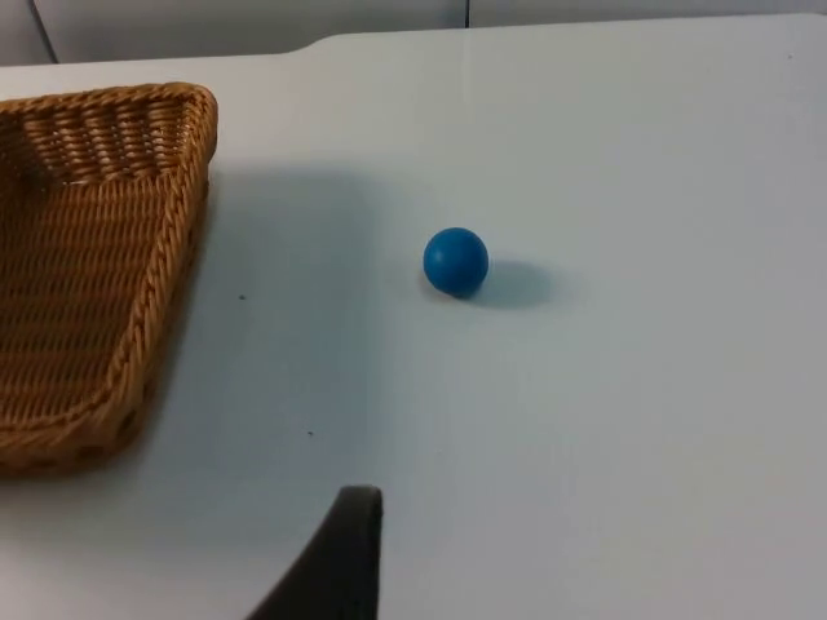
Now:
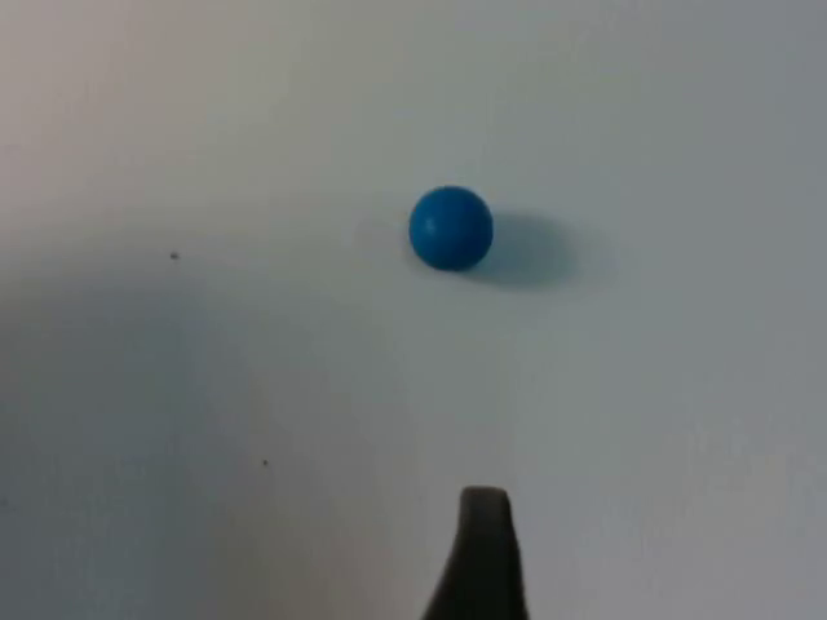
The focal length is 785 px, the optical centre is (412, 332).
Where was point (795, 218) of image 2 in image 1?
[728, 263]
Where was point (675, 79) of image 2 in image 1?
[622, 185]
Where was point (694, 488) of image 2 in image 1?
[671, 441]
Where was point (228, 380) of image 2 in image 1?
[280, 379]
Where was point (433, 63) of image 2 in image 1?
[438, 184]
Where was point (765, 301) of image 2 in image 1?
[712, 315]
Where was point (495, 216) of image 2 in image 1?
[491, 269]
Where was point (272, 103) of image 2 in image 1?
[318, 211]
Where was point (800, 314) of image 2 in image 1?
[742, 322]
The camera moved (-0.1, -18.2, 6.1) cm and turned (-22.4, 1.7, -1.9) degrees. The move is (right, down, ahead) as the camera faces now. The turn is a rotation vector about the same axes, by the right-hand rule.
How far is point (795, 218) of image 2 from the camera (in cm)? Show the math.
In image 1: (728, 263)
Lens distortion: small
With the camera's turn undone = (728, 263) rotated by (22.4, -1.7, 1.9) degrees = (744, -60)
Parallax in y = -60 - 218 = -278 px
Pixels from centre = -60 - 332 = -392 px
Depth = (focal length · move down - pixels from centre · move ahead) / parallax = (785 · (-18.2) - (-392) · 6.1) / (-278) = (-14287 - (-2391.2)) / (-278) = -11895.8 / (-278) = 42.8 cm
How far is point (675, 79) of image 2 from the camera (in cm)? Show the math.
In image 1: (622, 185)
Lens distortion: small
With the camera's turn undone = (622, 185) rotated by (22.4, -1.7, 1.9) degrees = (641, -166)
Parallax in y = -166 - 79 = -245 px
Pixels from centre = -166 - 332 = -498 px
Depth = (focal length · move down - pixels from centre · move ahead) / parallax = (785 · (-18.2) - (-498) · 6.1) / (-245) = (-14287 - (-3037.8)) / (-245) = -11249.2 / (-245) = 45.9 cm
